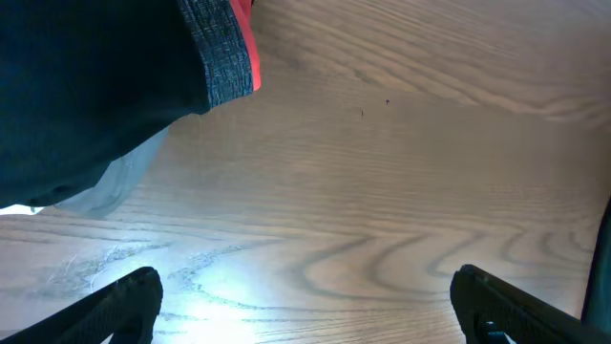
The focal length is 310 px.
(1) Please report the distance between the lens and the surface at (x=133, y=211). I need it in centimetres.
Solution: Its depth is about 27.3 centimetres.
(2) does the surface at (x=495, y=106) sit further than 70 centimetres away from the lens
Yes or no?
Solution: No
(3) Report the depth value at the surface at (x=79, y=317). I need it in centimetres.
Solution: Somewhere near 6.3 centimetres.
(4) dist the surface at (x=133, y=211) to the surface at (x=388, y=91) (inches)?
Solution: roughly 11.8 inches
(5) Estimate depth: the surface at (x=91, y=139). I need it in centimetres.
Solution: 16.0 centimetres from the camera.
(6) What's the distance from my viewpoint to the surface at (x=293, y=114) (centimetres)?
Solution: The camera is 32.7 centimetres from the surface at (x=293, y=114).
